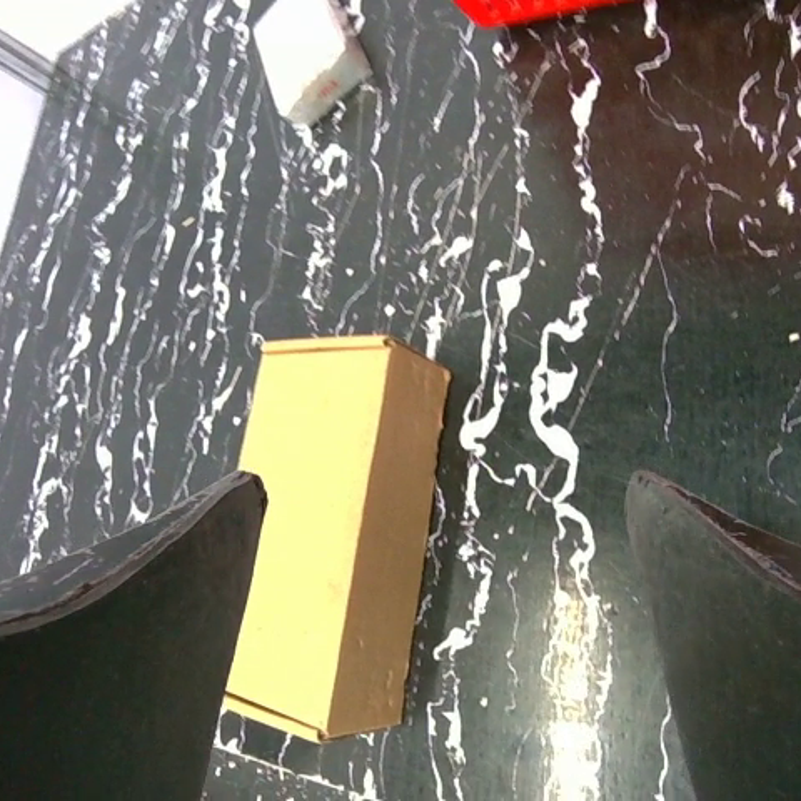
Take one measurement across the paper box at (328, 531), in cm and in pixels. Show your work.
Actual span ≈ 18.3 cm
Edge pixels: (300, 737), (356, 335)
Span in pixels = √((356 - 300)² + (737 - 335)²) = 406 px
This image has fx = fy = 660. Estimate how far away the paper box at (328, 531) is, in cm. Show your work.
Depth = focal length · actual span / span in pixels = 660 · 18.3 / 406 = 29.7 cm
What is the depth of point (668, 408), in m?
0.282
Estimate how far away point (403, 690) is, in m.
0.315
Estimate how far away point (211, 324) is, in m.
0.482
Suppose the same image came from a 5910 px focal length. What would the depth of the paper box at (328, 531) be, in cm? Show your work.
Depth = focal length · actual span / span in pixels = 5910 · 18.3 / 406 = 266.4 cm
